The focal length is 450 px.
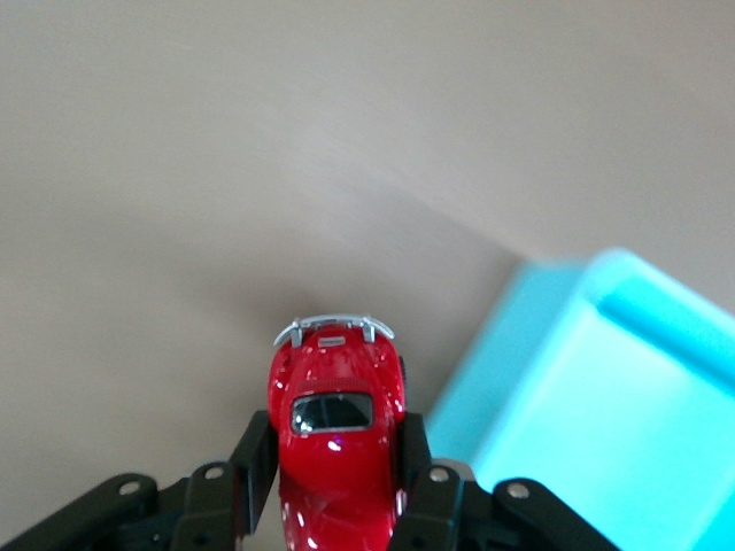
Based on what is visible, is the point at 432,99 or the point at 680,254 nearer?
the point at 432,99

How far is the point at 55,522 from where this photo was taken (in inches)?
3.85

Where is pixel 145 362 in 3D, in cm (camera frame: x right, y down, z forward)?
(-14.5, 5.5, 28.5)

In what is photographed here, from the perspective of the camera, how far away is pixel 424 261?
0.944ft

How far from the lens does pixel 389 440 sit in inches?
5.15

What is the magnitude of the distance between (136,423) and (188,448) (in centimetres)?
3.8

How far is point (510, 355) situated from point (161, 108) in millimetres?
251

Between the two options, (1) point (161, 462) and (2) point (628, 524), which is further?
(2) point (628, 524)

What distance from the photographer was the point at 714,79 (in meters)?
0.288

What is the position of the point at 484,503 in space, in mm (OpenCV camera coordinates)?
(29, 57, 111)

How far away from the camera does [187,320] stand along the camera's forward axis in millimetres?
283

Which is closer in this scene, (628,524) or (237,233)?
(237,233)

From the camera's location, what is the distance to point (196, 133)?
0.888 ft

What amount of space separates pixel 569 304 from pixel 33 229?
310 millimetres

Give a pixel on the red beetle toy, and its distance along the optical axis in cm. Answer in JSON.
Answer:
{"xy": [334, 429], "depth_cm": 12.7}

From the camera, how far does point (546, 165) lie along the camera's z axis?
0.286 metres

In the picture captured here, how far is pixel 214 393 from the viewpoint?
290 mm

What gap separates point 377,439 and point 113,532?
6.7 centimetres
